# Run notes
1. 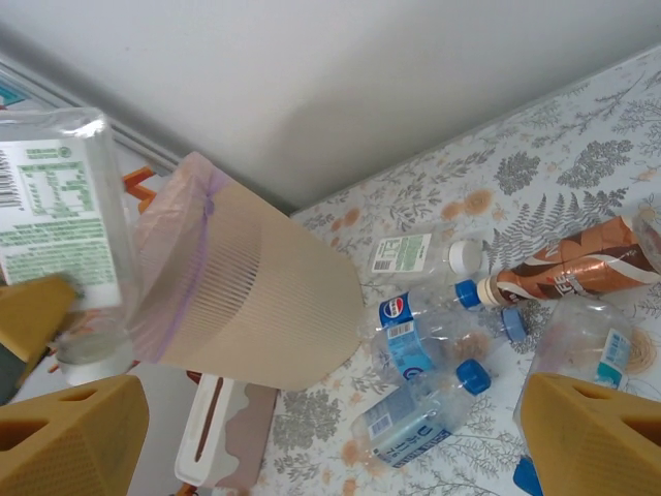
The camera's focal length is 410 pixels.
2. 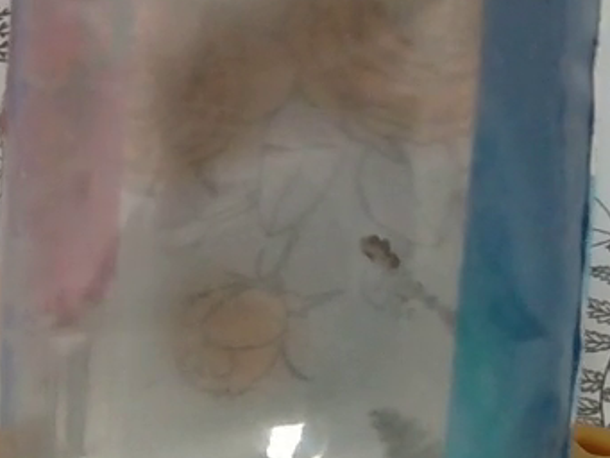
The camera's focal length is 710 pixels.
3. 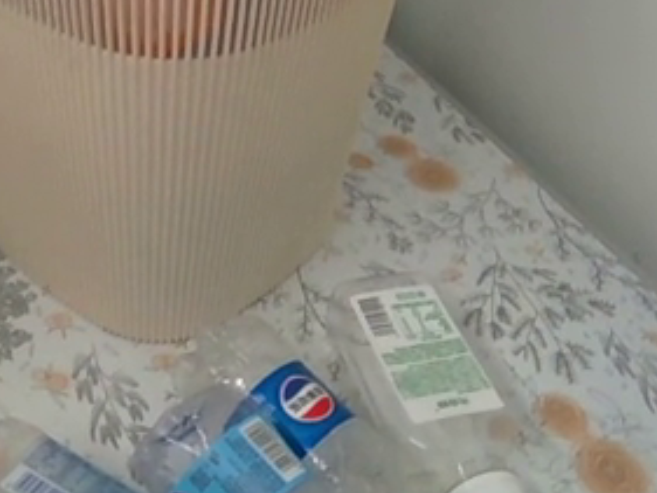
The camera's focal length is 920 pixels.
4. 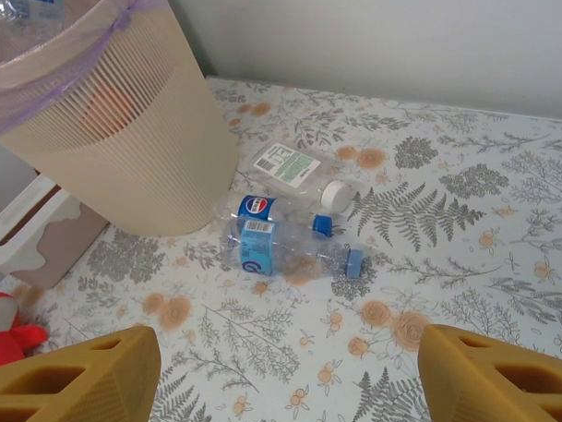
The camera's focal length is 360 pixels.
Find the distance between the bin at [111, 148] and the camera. about 0.403m
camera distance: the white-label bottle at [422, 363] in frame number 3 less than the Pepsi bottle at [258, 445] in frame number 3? no
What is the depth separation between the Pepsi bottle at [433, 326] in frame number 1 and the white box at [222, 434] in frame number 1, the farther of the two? about 0.156m
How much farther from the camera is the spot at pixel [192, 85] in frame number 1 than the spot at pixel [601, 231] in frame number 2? 0.608m
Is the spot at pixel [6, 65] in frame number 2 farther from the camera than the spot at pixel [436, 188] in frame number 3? no
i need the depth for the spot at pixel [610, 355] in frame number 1 about 0.312m
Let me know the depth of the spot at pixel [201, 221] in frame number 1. about 0.448m
